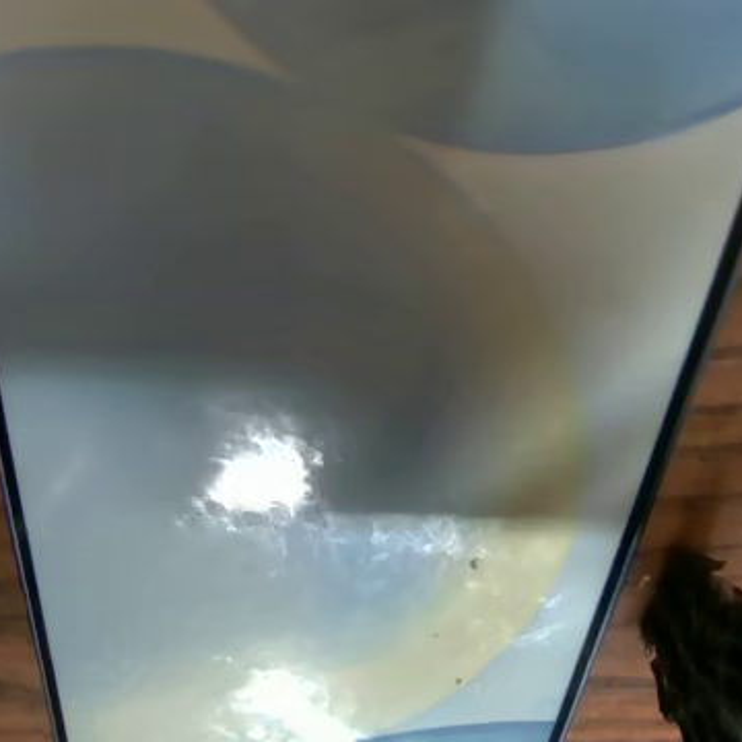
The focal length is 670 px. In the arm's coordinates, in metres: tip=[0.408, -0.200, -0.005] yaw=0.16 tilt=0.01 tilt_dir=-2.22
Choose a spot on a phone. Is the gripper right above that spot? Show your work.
Phone: at (353, 225)
Where the gripper would land: (285, 609)
Offset right in the picture ≈ 0.007 m
Offset up in the picture ≈ 0.055 m
Picture right, in the arm's axes = (cos(yaw), sin(yaw)) = (cos(0.16), sin(0.16)) = (0.987, 0.159)
Picture up, in the arm's axes = (-sin(yaw), cos(yaw)) = (-0.159, 0.987)
Move = offset right · picture right + offset up · picture up = 0.007 · (0.987, 0.159) + 0.055 · (-0.159, 0.987) = (-0.002, 0.055) m
Target = tip + move = (0.408, -0.200) + (-0.002, 0.055) = (0.406, -0.145) m
Distance to move = √((-0.002)² + 0.055²) = 0.055 m
Lined up (within 0.02 m)? 0.055 ≥ 0.02, so no
